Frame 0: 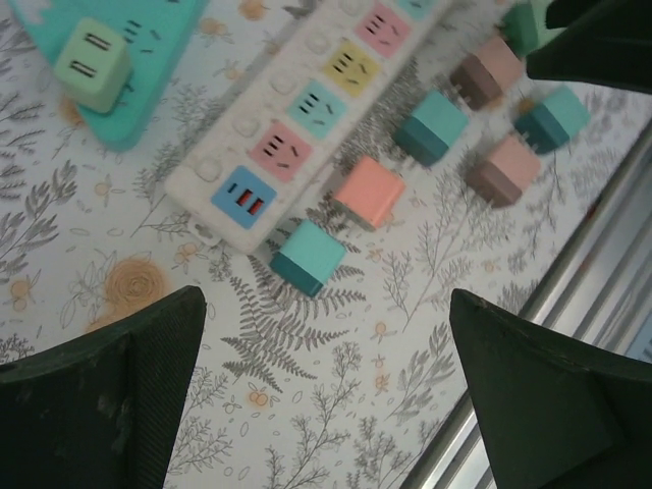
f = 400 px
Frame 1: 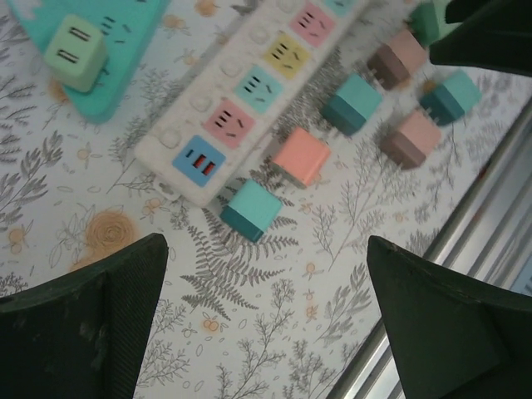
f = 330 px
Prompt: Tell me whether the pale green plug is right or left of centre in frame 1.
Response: left

